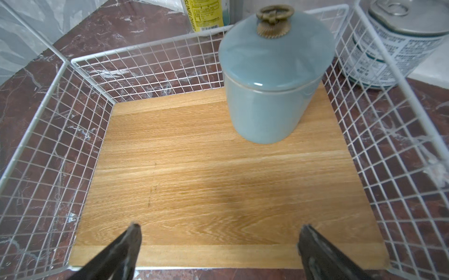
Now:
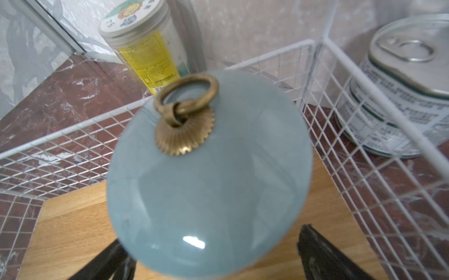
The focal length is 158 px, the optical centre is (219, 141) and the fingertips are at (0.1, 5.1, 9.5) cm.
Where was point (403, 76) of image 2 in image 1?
[385, 22]
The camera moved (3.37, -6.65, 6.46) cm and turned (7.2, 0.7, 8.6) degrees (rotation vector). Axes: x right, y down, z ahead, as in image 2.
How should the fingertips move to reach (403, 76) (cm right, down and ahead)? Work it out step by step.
Match in image 1: (385, 22)
Lens distortion: small, but non-square pixels can throw off triangulation
Estimated depth ≈ 9.2 cm
Right of the camera ≈ 10.8 cm
Down from the camera ≈ -3.6 cm
Offset = (right, down, depth) - fingertips = (10.8, -3.6, 9.2) - (0.1, 5.1, 9.5) = (10.7, -8.7, -0.3) cm
Between the fingers? no
